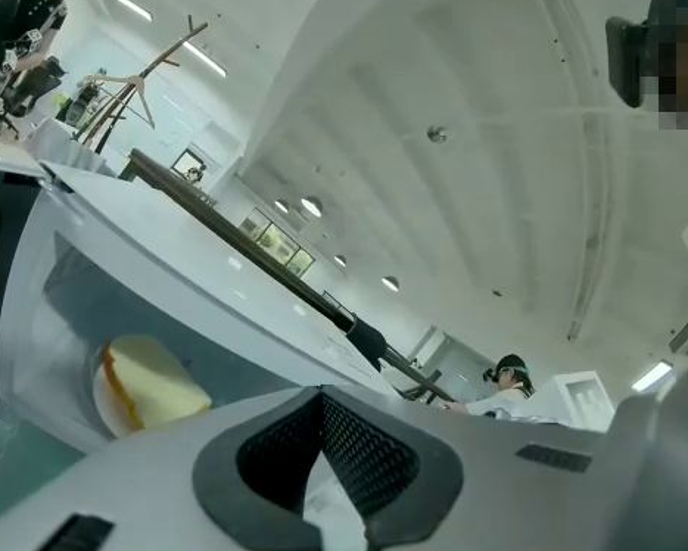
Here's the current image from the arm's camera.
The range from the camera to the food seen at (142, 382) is 0.172 m.
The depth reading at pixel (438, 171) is 2.921 m.
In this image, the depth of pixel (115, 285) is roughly 0.257 m.
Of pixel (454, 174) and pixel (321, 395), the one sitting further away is pixel (454, 174).
